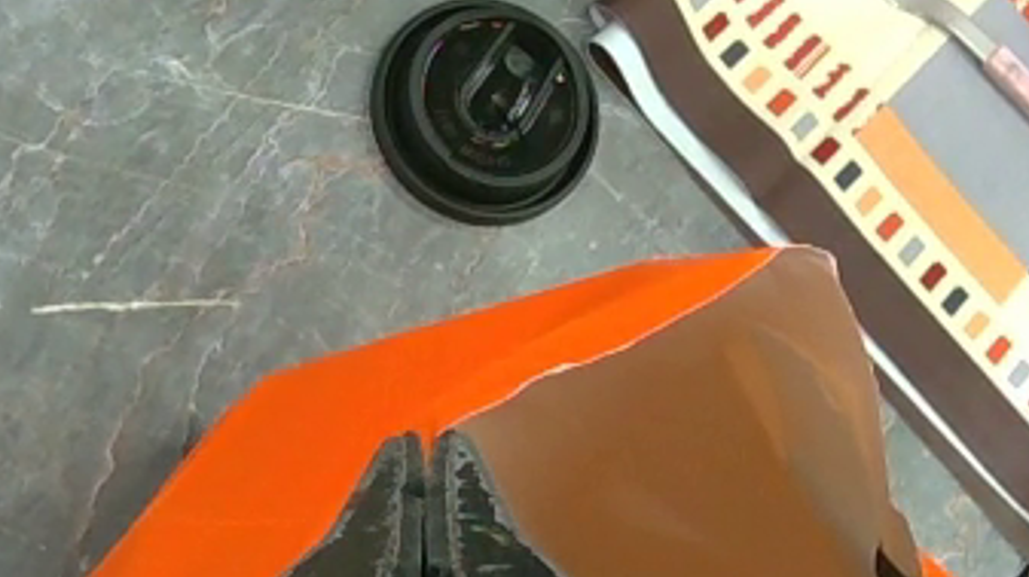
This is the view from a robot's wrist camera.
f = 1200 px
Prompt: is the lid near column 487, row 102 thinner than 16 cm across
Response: Yes.

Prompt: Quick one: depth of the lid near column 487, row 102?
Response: I'd say 448 mm.

